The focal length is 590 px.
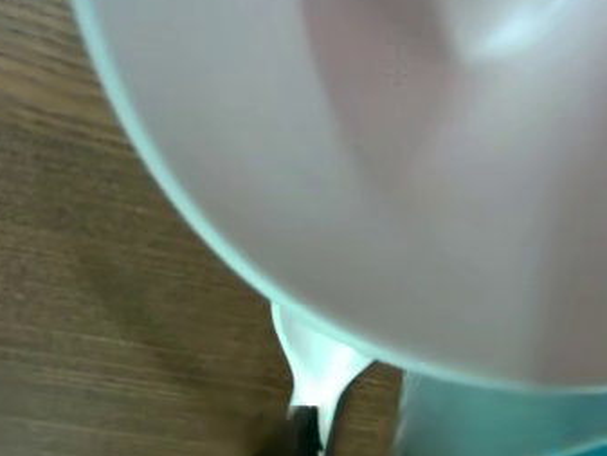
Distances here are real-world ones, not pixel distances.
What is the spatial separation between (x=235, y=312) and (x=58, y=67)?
71 mm

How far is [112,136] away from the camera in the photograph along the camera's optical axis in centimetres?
13.6

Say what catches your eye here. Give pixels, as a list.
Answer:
- pink cup (559,118)

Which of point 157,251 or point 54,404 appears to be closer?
point 157,251

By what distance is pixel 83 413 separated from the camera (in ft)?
0.589

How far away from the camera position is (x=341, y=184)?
0.065 meters

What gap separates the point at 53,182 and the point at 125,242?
0.069ft

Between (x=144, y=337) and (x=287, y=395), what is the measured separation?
4.2cm

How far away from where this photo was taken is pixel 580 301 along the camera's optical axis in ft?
0.188

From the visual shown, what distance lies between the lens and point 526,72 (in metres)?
0.109

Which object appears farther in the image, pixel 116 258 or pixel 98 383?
pixel 98 383

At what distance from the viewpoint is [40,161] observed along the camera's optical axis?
0.463ft

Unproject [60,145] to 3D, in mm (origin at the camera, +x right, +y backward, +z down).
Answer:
(-54, -139, -19)

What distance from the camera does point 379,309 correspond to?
55mm

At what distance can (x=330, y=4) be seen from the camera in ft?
0.375

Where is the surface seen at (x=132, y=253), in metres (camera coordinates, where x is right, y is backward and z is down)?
(-0.041, -0.151, 0.006)

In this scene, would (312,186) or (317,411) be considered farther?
(317,411)

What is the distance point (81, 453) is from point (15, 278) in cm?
6.4
